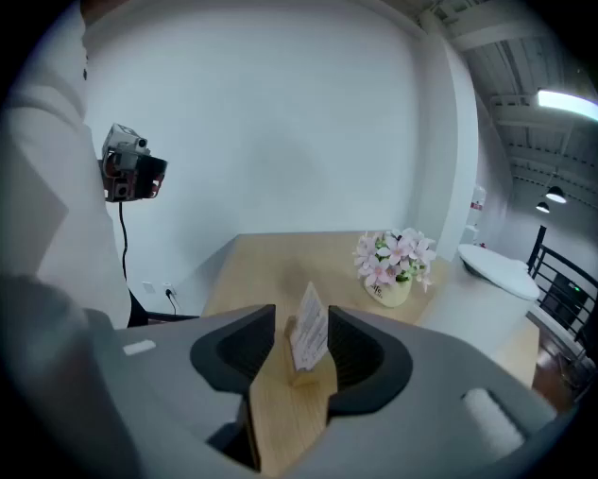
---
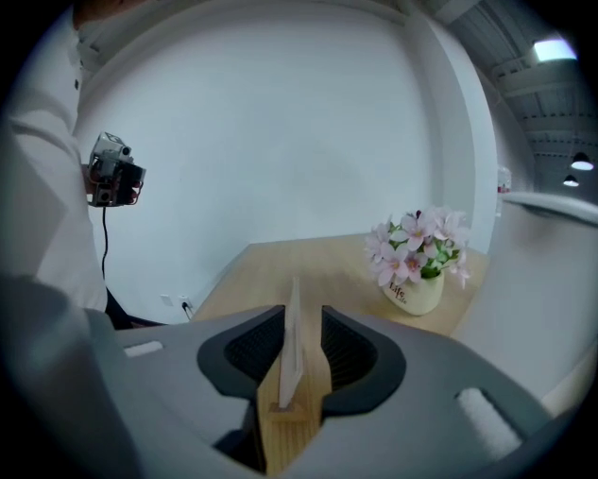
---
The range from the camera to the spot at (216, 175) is 60 cm.
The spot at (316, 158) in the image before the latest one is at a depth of 64 cm.
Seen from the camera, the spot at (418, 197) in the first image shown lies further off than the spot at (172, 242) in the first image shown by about 16 cm.
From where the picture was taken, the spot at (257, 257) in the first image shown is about 53 cm away.
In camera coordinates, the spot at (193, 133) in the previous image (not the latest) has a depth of 50 cm.
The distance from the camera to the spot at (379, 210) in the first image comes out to 80 cm.
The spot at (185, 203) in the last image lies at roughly 62 cm from the camera.
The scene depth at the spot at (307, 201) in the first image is 72 cm.
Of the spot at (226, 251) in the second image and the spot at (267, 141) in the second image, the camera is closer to the spot at (267, 141) in the second image.
